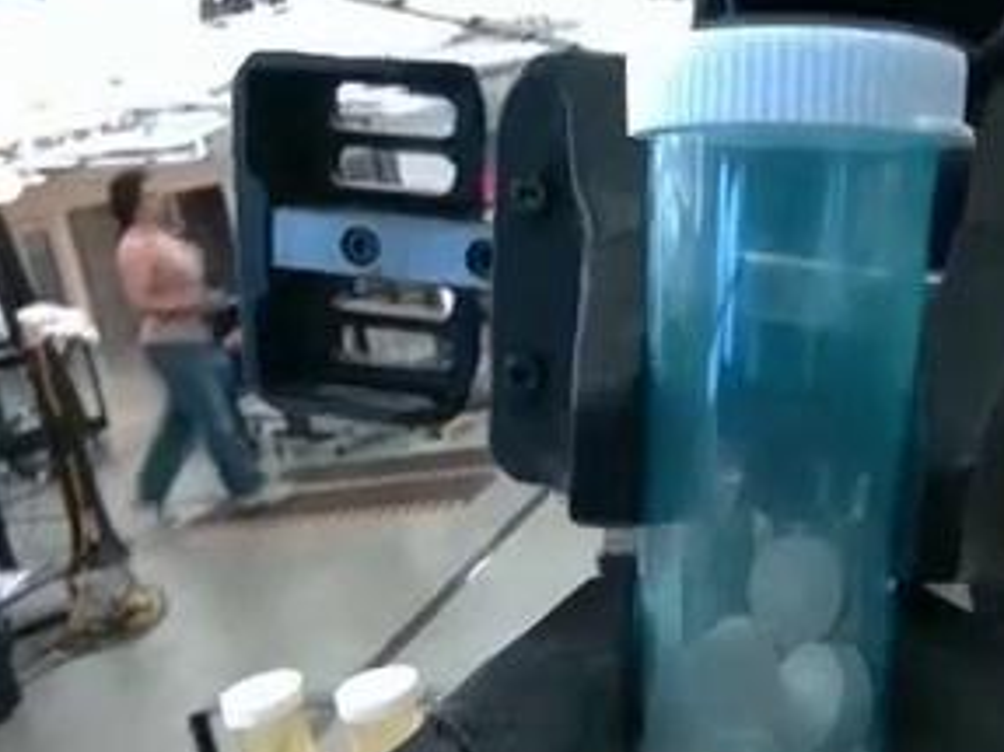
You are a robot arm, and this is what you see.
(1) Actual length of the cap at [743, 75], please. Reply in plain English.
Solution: Somewhere around 0.027 m.
